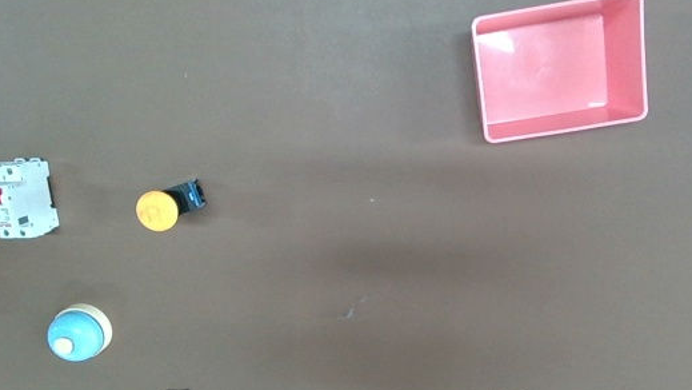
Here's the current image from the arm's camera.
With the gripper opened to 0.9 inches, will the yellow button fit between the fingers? no
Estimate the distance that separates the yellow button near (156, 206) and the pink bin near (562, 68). 16.3 inches
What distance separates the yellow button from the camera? 19.0 inches
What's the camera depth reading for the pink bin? 20.1 inches
